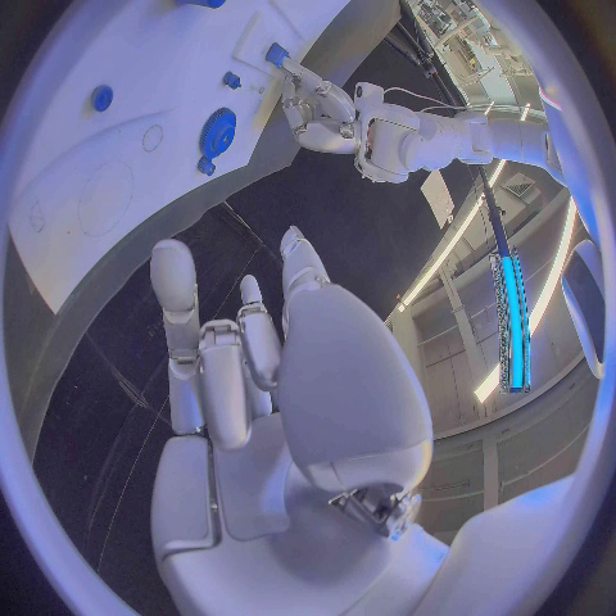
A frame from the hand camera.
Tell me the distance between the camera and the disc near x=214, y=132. about 15.8 cm
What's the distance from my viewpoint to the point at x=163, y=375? about 51.6 cm
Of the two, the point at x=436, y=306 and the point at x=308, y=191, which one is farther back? the point at x=436, y=306
